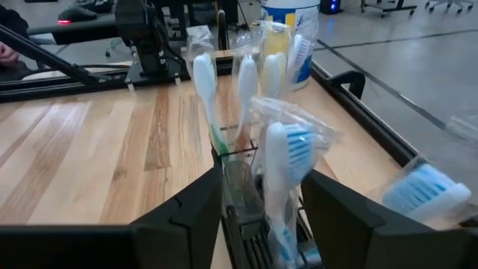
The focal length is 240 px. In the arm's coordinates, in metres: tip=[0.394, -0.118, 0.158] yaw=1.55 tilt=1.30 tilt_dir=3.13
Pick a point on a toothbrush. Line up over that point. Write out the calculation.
Toothbrush: at (203, 67)
Spot straight below the gripper: below the picture
Gap right in the picture ≈ -0.034 m
Gap up in the picture ≈ 0.080 m
Picture right, in the arm's axes = (cos(yaw), sin(yaw)) = (cos(1.55), sin(1.55)) = (0.021, 1.000)
Picture up, in the arm's axes = (-sin(yaw), cos(yaw)) = (-1.000, 0.021)
Move = gap right · picture right + gap up · picture up = -0.034 · (0.021, 1.000) + 0.080 · (-1.000, 0.021) = (-0.081, -0.032) m
Goal = tip + move = (0.394, -0.118) + (-0.081, -0.032) = (0.313, -0.150) m
Length of the move = √((-0.081)² + (-0.032)²) = 0.087 m
Lined up to begin with (within 0.02 m)? 0.087 ≥ 0.02, so no
